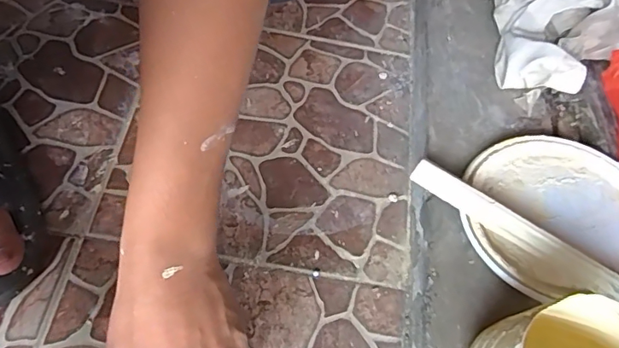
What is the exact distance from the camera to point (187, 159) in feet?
0.916

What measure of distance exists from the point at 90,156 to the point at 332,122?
250mm

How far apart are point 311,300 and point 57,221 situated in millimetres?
237

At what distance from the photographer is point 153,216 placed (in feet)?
0.908

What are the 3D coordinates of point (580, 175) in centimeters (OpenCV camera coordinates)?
(25.8, 0.2, 47.7)

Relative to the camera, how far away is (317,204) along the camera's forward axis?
476 millimetres

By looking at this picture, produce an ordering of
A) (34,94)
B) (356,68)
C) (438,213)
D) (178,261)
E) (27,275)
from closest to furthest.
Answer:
(178,261), (27,275), (438,213), (34,94), (356,68)

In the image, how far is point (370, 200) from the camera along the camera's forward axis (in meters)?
0.487

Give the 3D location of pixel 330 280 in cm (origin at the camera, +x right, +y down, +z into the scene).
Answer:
(1.9, 9.6, 43.8)

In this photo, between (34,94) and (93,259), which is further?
(34,94)

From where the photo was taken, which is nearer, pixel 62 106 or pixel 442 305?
pixel 442 305

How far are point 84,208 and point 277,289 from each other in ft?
0.631

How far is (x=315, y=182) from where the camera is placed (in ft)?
1.606

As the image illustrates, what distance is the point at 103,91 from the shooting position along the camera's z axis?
51.2 centimetres

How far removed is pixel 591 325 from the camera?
0.341 meters

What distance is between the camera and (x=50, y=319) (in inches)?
15.13

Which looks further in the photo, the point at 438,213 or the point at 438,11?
the point at 438,11

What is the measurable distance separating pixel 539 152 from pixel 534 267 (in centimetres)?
12.6

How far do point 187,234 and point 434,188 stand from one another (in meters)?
0.249

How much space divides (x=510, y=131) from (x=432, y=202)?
132 millimetres

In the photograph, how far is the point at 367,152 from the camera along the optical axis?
1.710 feet

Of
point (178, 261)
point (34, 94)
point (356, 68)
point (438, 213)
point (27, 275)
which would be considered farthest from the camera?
point (356, 68)

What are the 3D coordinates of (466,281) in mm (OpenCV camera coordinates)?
(133, 91, 418)
